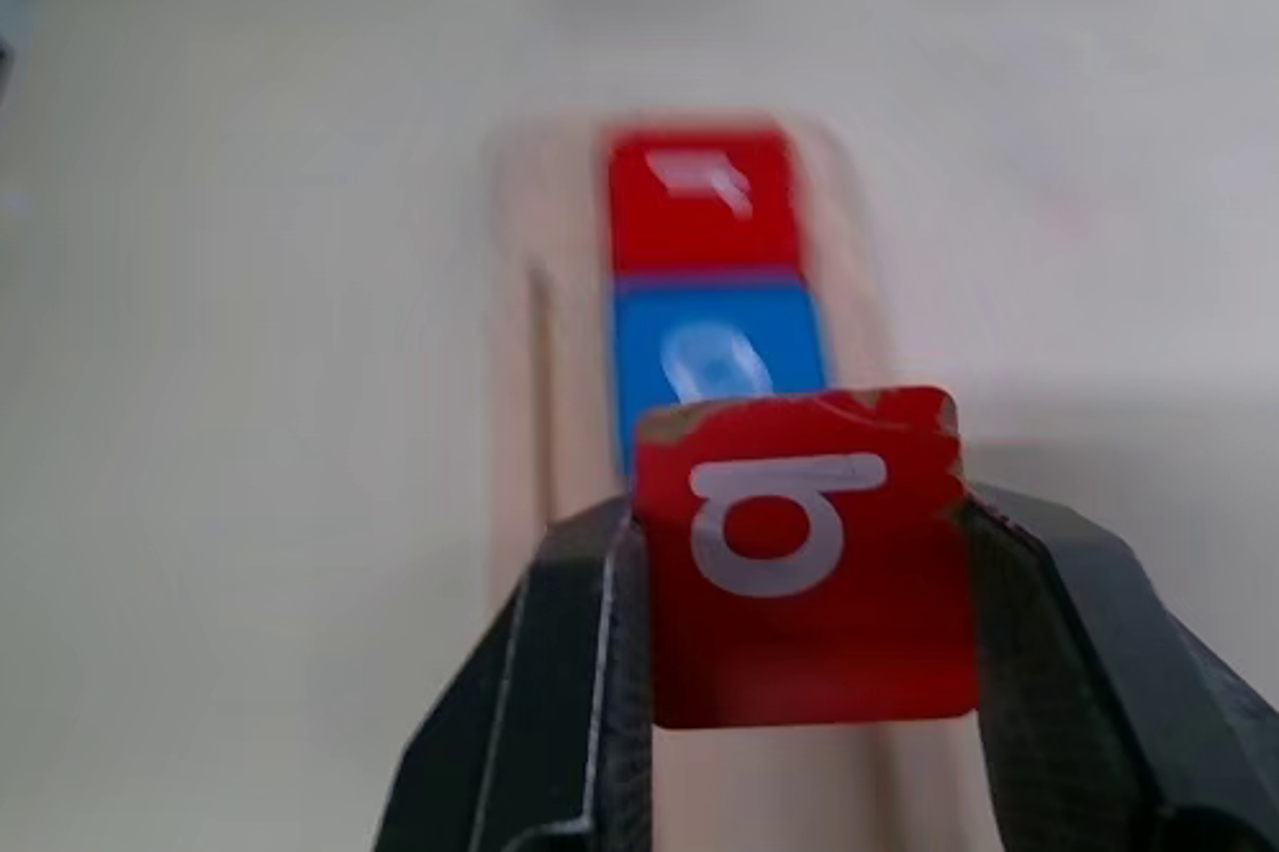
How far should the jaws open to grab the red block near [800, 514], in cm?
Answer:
2.9 cm
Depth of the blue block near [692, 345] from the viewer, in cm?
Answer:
14.5 cm
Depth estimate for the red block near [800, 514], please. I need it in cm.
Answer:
9.4 cm
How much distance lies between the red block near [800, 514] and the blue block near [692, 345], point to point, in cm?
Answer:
5.7 cm
